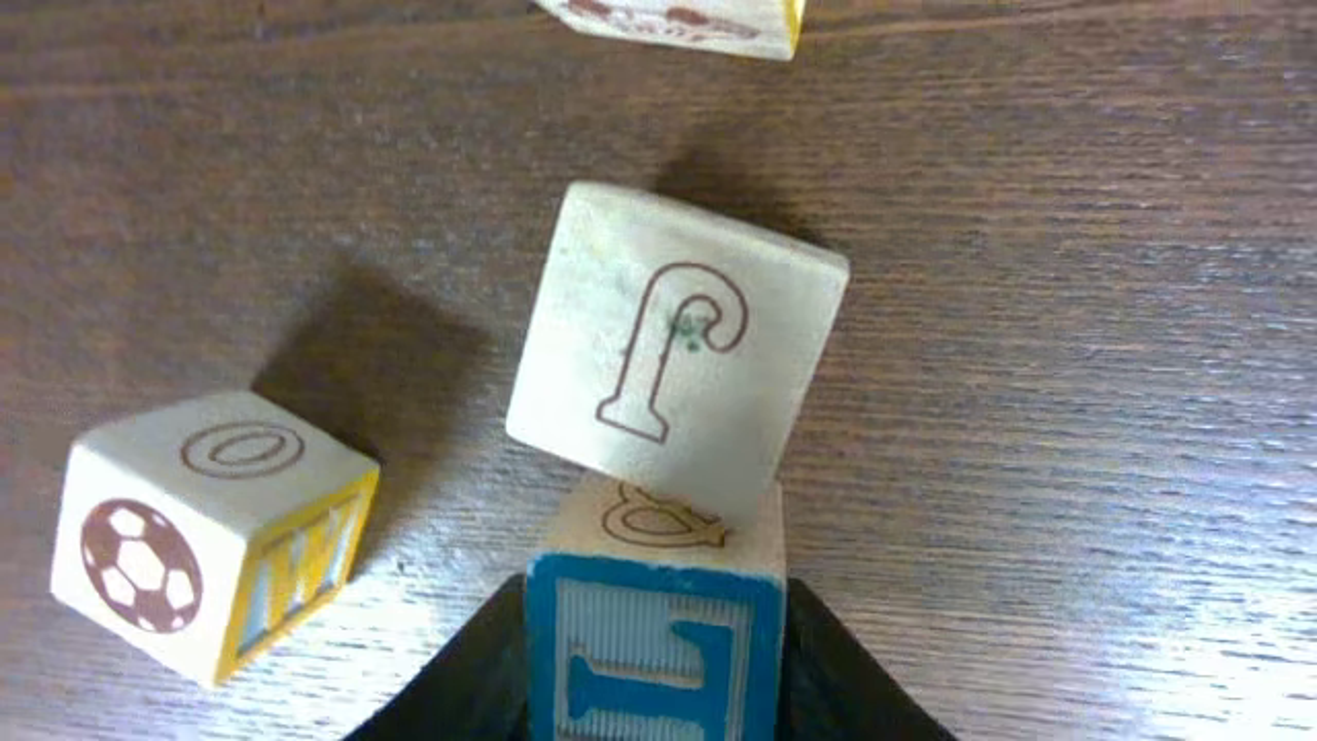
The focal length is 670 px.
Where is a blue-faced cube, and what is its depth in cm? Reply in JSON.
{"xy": [655, 587], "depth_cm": 7.0}
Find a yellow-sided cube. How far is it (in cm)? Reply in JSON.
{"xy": [217, 495], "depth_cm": 9.3}
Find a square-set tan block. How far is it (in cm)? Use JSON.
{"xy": [688, 299], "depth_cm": 6.8}
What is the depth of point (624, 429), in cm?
7.3
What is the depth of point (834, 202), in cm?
9.1
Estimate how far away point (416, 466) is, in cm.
11.6
